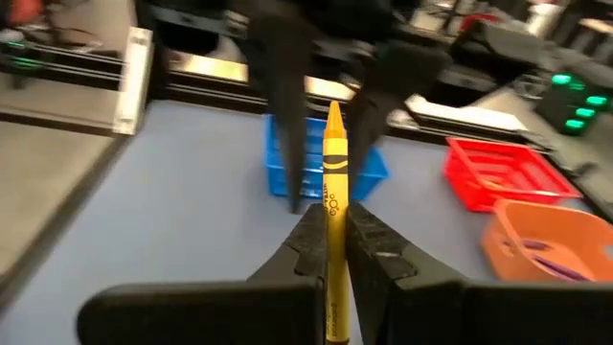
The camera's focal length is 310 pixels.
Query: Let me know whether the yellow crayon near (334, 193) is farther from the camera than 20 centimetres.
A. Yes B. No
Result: B.
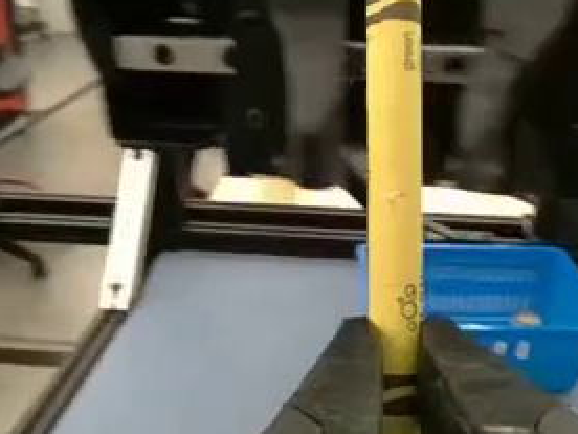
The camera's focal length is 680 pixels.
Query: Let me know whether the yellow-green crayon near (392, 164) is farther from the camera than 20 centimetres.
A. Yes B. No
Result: B.
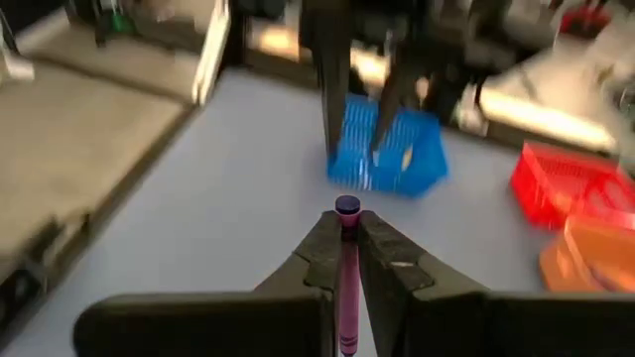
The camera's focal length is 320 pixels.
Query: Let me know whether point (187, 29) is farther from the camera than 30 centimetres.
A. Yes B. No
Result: A.
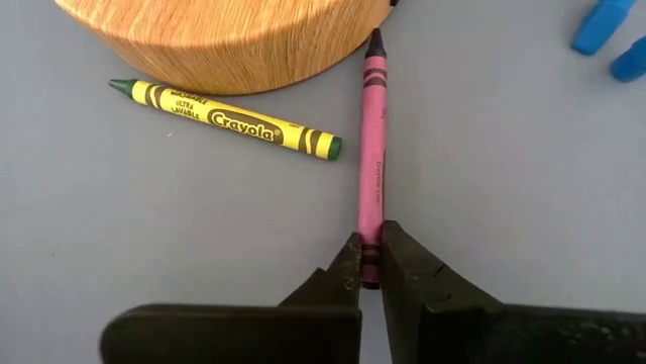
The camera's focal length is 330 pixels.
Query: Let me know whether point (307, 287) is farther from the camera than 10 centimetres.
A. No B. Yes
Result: A.
